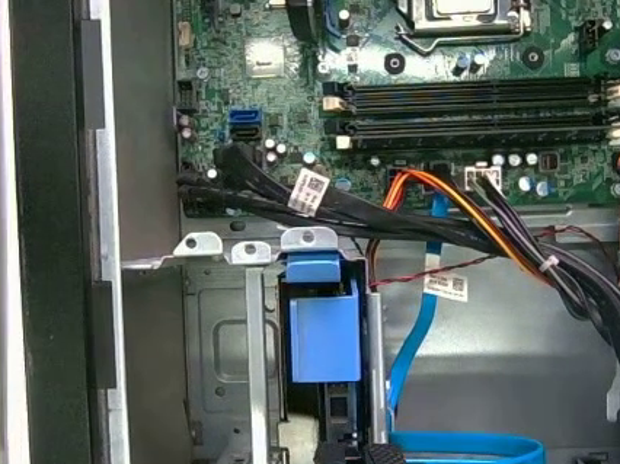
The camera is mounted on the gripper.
**Question:** Could you estimate how far the drive cage at x=236, y=389 is from the camera?
**Answer:** about 336 mm

**Question:** How far back from the lens is point x=363, y=351?
**Answer:** about 187 mm

**Question:** Of the disk at x=325, y=330 and point x=335, y=157, which is a longer way from the camera?
**Answer:** point x=335, y=157

**Question:** Estimate depth: point x=124, y=37.
**Answer:** about 237 mm

**Question:** Estimate the distance between the camera and point x=585, y=306.
**Answer:** about 252 mm

**Question:** What distance separates point x=86, y=28 from the camera?
**Answer:** about 172 mm

**Question:** how far away is the drive cage at x=236, y=389 from point x=86, y=28
**Answer:** about 225 mm

